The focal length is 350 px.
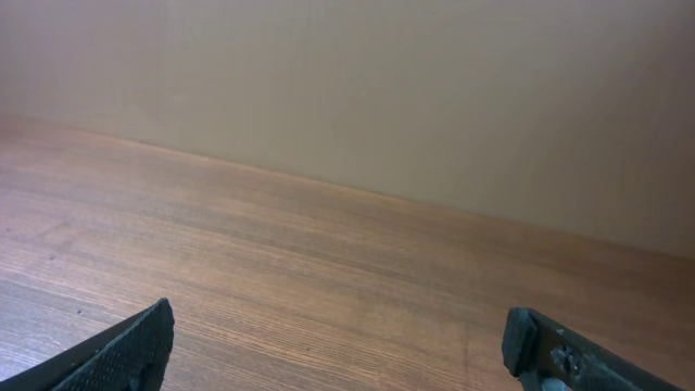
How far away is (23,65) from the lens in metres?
0.691

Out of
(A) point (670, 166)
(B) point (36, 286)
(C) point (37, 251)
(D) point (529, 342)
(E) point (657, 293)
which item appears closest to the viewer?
(D) point (529, 342)

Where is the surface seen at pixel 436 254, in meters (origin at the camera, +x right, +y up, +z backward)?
(0.126, -0.083, -0.482)

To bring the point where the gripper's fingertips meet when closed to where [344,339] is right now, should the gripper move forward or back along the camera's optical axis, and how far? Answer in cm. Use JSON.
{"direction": "forward", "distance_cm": 23.3}

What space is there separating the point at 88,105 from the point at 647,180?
3.321ft

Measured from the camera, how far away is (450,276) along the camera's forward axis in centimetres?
44.0

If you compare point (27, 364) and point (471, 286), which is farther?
point (471, 286)

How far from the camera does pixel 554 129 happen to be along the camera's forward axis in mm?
546

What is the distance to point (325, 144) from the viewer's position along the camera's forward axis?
631mm

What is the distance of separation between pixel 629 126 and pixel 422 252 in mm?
370

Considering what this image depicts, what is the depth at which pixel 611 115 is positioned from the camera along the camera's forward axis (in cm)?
52.2

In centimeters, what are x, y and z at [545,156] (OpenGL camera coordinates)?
(32.5, 6.0, -56.4)

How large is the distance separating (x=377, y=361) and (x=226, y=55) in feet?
1.770

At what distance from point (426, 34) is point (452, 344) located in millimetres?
432

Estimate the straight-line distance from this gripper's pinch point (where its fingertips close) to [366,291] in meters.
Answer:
0.308

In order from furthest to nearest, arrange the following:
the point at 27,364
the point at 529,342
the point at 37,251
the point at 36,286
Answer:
1. the point at 37,251
2. the point at 36,286
3. the point at 27,364
4. the point at 529,342

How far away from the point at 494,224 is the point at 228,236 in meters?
0.425

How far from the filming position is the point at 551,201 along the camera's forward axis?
0.589 meters

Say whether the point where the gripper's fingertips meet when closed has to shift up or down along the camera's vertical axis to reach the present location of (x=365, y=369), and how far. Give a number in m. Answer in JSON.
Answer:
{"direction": "down", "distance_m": 0.116}

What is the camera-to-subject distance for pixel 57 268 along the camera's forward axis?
0.357 m

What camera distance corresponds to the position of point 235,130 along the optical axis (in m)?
0.657

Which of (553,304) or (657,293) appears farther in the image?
(657,293)

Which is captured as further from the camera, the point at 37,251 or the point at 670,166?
the point at 670,166

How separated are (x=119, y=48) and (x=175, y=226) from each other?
0.409 meters

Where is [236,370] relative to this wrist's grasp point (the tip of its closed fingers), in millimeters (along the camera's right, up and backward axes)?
(-87, -108, -189)

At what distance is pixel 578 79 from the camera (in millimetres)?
513

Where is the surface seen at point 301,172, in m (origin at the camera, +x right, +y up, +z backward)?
(-0.080, 0.041, -0.661)
